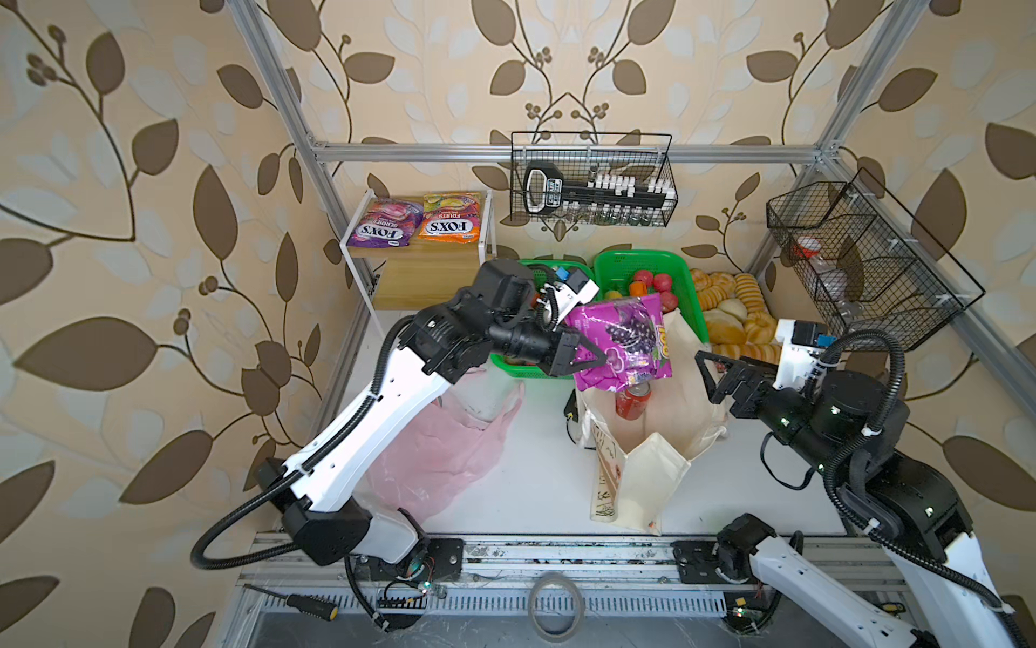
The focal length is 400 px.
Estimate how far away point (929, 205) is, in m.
0.70
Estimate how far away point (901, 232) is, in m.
0.73
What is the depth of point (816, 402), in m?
0.42
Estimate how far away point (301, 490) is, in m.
0.39
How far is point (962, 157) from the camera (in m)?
0.64
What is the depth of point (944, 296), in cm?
62.9
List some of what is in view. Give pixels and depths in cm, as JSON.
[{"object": "red capped plastic bottle", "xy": [809, 247], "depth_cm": 81.7}]
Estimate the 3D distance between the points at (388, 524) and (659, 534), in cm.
51.9
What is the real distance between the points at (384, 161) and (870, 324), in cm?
104.0
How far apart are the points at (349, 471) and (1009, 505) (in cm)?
90.1
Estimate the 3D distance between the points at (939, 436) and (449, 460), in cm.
89.5
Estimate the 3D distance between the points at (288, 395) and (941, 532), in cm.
106.3
